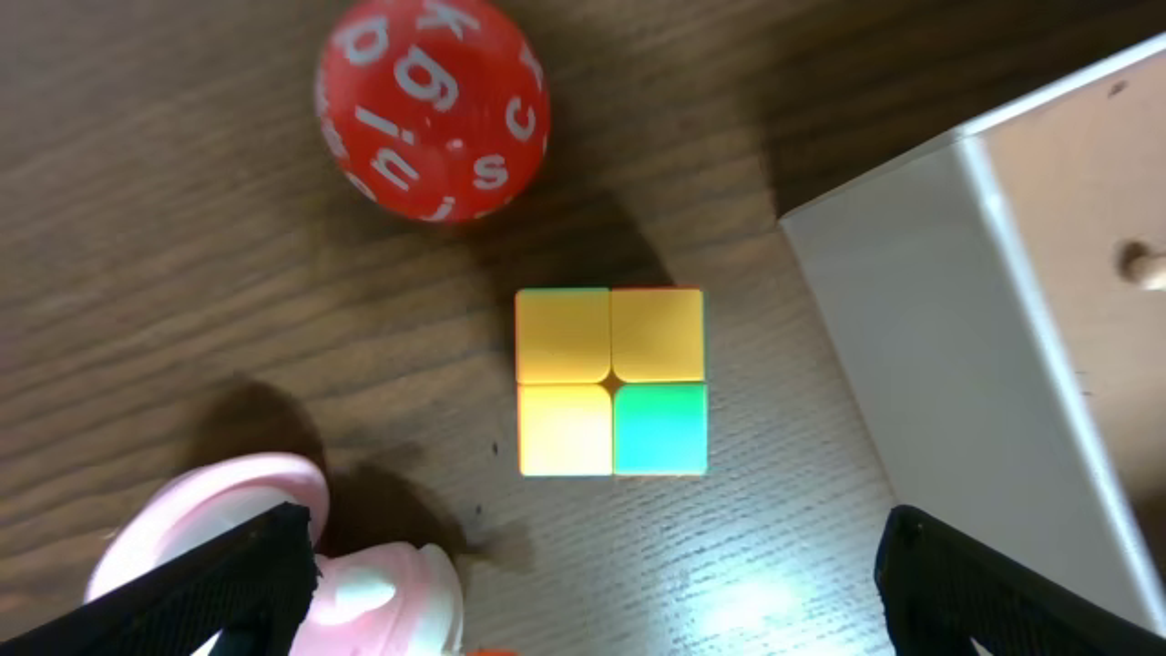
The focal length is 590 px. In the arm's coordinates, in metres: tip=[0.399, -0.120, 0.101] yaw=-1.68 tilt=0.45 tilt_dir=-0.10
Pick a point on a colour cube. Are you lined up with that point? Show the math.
Colour cube: at (609, 363)
Where the gripper would land: (585, 457)
Offset right in the picture ~ 0.005 m
Offset up in the picture ~ 0.025 m
Picture right, in the arm's axes = (cos(yaw), sin(yaw)) = (cos(-1.68), sin(-1.68)) = (-0.109, -0.994)
Picture up, in the arm's axes = (-sin(yaw), cos(yaw)) = (0.994, -0.109)
Move = offset right * picture right + offset up * picture up = 0.005 * (-0.109, -0.994) + 0.025 * (0.994, -0.109) = (0.024, -0.008) m
Goal = tip + move = (0.399, -0.120) + (0.024, -0.008) = (0.423, -0.128) m
Length of the move = sqrt(0.024**2 + (-0.008)**2) = 0.025 m
Lined up (within 0.02 m)? 0.025 >= 0.02, so no
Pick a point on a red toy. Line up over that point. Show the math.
Red toy: at (430, 84)
Where the gripper would land: (585, 457)
Offset right in the picture ~ -0.037 m
Offset up in the picture ~ 0.091 m
Picture right, in the arm's axes = (cos(yaw), sin(yaw)) = (cos(-1.68), sin(-1.68)) = (-0.109, -0.994)
Picture up, in the arm's axes = (-sin(yaw), cos(yaw)) = (0.994, -0.109)
Move = offset right * picture right + offset up * picture up = -0.037 * (-0.109, -0.994) + 0.091 * (0.994, -0.109) = (0.094, 0.027) m
Goal = tip + move = (0.399, -0.120) + (0.094, 0.027) = (0.493, -0.093) m
Length of the move = sqrt(0.094**2 + 0.027**2) = 0.098 m
Lined up already (within 0.02 m)? 0.098 >= 0.02, so no
